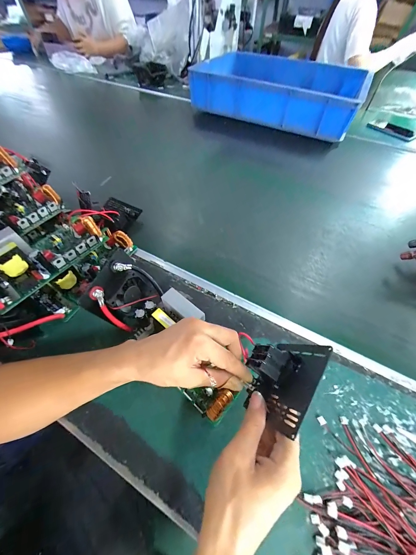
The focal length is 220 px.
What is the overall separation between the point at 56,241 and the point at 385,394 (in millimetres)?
563

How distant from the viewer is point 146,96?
1111 millimetres

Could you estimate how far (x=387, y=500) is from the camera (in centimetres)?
24.8

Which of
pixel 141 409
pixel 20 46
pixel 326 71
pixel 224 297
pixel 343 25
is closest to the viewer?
pixel 141 409

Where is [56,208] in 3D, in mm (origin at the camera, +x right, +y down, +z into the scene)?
(-300, -137, 444)

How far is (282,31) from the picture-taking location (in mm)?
1848

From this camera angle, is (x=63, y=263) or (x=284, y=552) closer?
(x=284, y=552)

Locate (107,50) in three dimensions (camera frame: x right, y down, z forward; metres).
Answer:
(-0.518, -1.174, 1.156)

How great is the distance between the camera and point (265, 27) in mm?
1921

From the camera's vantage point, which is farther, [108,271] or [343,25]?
[343,25]

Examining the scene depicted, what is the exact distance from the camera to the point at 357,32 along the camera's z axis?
0.996 m

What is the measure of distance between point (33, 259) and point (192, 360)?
0.933 feet

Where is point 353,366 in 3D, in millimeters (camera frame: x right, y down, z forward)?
(218, 133, 334)

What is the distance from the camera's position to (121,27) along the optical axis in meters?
1.123

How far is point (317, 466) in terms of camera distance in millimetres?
268

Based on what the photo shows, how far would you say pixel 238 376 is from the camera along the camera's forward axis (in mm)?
252

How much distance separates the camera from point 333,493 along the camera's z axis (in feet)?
0.825

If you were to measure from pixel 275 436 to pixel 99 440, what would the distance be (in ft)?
0.726

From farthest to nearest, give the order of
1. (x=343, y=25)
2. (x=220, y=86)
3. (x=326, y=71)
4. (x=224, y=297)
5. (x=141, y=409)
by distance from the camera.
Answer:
(x=343, y=25) → (x=326, y=71) → (x=220, y=86) → (x=224, y=297) → (x=141, y=409)

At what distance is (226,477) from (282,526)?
133mm

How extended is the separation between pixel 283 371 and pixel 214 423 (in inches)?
5.05

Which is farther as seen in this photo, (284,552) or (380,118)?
(380,118)

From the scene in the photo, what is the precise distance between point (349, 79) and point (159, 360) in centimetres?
121.9
